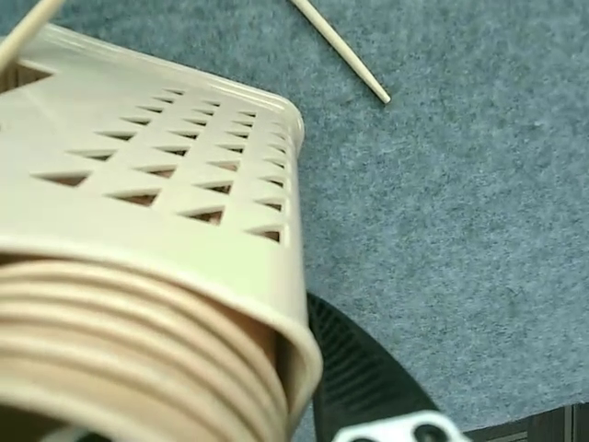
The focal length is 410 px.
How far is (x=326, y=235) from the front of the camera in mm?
245

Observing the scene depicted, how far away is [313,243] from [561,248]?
6.17 inches

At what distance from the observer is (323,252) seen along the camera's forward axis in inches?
9.80

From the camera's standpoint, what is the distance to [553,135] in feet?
0.777

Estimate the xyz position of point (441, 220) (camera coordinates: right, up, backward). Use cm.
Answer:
(8.2, 0.1, -24.8)

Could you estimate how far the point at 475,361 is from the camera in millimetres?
283

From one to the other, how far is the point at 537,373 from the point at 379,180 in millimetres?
184

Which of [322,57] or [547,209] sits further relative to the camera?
[547,209]

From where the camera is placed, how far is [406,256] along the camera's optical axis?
0.833 ft

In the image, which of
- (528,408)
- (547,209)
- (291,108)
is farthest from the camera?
(528,408)

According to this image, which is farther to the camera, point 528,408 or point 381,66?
point 528,408

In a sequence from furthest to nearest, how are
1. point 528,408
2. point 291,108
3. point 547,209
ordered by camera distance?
1. point 528,408
2. point 547,209
3. point 291,108

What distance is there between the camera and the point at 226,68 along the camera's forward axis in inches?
8.38

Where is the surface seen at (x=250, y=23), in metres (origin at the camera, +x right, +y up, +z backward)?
(-0.026, 0.098, -0.207)

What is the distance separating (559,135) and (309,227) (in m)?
0.151

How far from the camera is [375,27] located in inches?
8.31

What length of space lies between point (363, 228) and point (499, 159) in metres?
0.087

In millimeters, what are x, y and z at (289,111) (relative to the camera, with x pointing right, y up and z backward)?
(-7, 56, -213)

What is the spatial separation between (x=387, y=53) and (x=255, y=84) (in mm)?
70

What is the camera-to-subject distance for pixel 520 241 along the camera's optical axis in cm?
25.7

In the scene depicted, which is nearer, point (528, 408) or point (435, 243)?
point (435, 243)

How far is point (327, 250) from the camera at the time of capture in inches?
9.79

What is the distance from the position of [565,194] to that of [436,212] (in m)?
0.079
